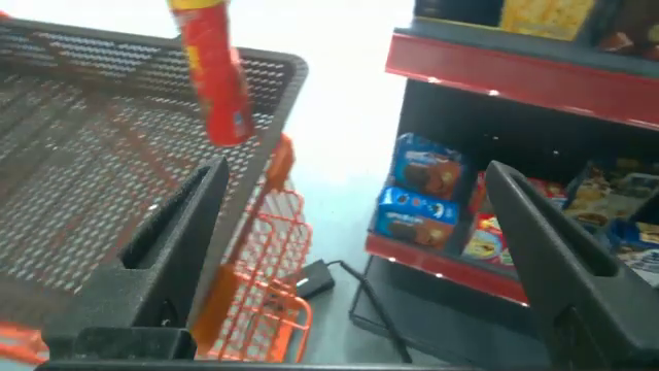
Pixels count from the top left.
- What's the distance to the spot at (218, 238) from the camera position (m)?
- The spot at (218, 238) sits about 0.258 meters away.
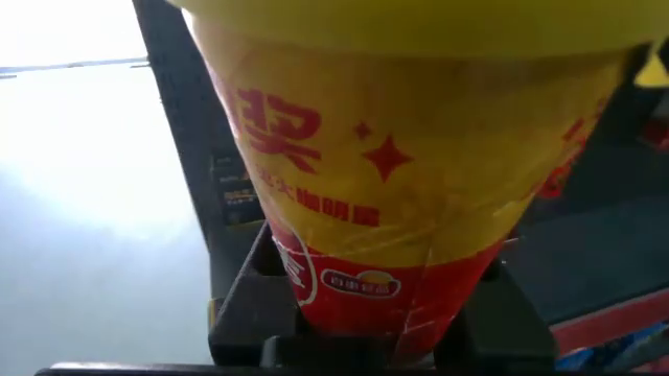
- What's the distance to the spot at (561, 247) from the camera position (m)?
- The spot at (561, 247) sits about 0.530 meters away.
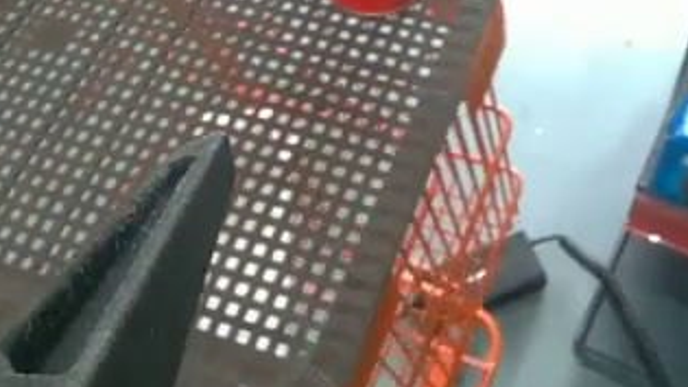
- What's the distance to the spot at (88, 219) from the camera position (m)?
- The spot at (88, 219) sits about 0.415 meters away.
